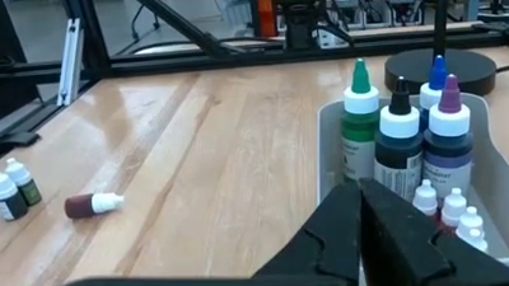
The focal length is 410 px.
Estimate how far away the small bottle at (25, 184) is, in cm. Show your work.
Real size ~ 4.9 cm
Edge pixels: (8, 159), (39, 203)
Size in pixels = sqrt((39 - 8)**2 + (203 - 159)**2) = 54 px
Distance from the camera = focal length * real size / size in pixels = 410 * 4.9 / 54 = 37.2 cm
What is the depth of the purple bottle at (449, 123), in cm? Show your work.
Real size ~ 8.5 cm
Edge pixels: (445, 195), (452, 76)
Size in pixels = sqrt((452 - 445)**2 + (195 - 76)**2) = 119 px
Distance from the camera = focal length * real size / size in pixels = 410 * 8.5 / 119 = 29.3 cm
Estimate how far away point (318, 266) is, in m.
0.062
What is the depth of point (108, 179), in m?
0.423
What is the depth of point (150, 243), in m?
0.332
